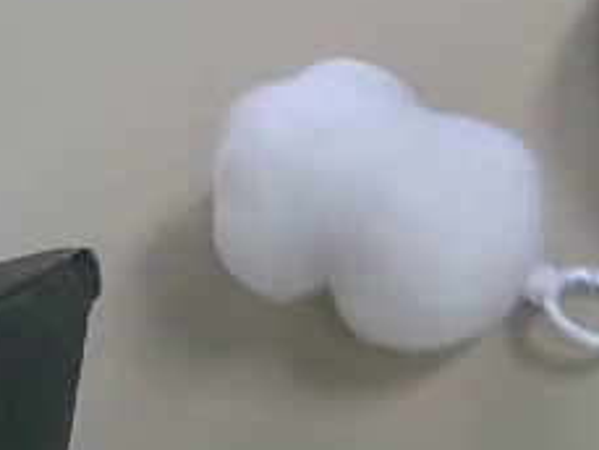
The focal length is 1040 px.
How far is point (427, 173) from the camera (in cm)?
19.3
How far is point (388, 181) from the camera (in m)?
0.191
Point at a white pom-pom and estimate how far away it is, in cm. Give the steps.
Location: (359, 192)
Endpoints: (220, 140), (529, 271)
Span in the image = √((529 − 220)² + (271 − 140)²) = 336 px
True span ≈ 6.5 cm
Distance = focal length × true span / span in the image = 1040 × 6.5 / 336 = 20.1 cm
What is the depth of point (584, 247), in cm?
22.2
